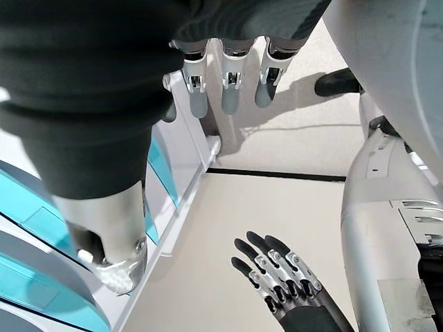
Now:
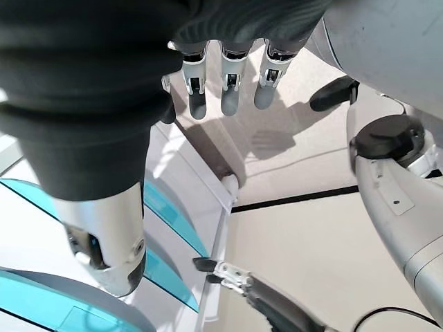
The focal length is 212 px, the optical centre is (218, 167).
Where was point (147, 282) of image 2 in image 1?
hidden
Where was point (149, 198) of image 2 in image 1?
hidden
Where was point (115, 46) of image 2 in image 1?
on the gripper
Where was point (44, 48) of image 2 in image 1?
on the gripper
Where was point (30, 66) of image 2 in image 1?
on the gripper
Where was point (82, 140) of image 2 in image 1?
on the gripper
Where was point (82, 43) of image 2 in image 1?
on the gripper
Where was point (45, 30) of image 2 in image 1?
on the gripper
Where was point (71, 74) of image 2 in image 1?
on the gripper
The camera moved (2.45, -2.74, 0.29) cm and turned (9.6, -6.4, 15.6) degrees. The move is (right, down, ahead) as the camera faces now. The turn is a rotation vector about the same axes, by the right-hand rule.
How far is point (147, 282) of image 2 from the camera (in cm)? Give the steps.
Match in image 1: hidden, so can't triangulate
Depth by eye: about 43.9 cm
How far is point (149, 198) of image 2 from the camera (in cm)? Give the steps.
Match in image 1: hidden, so can't triangulate
Depth by eye: about 50.8 cm
